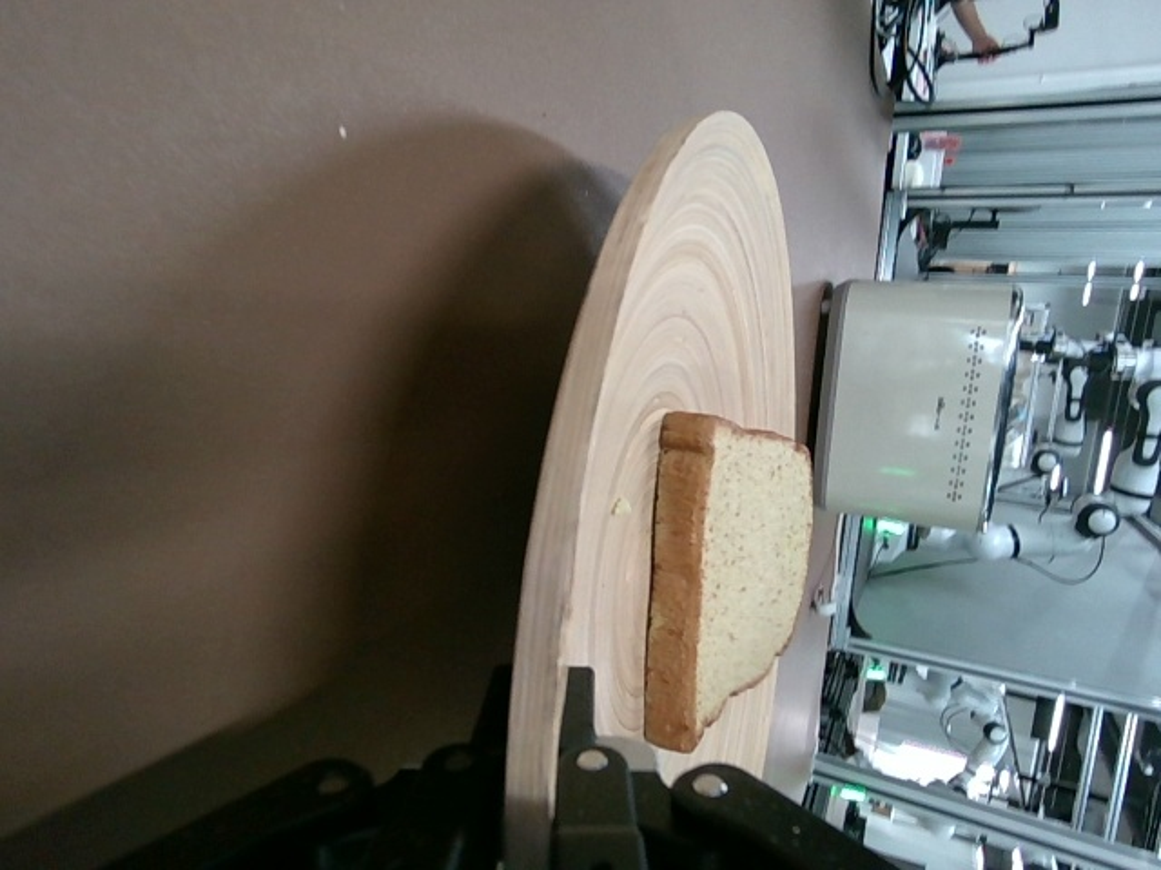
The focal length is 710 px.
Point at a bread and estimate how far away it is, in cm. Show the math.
Position in the image: (737, 560)
Edge pixels: (717, 721), (739, 426)
Apparent span = √((739 − 717)² + (721 − 426)²) = 296 px
Real span ≈ 9.6 cm
Distance = focal length × real span / apparent span = 710 × 9.6 / 296 = 23.0 cm
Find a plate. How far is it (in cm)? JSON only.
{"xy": [672, 327], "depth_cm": 20.9}
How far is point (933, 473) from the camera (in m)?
0.70
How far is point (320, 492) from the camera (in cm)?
14.7
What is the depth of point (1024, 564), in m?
2.36
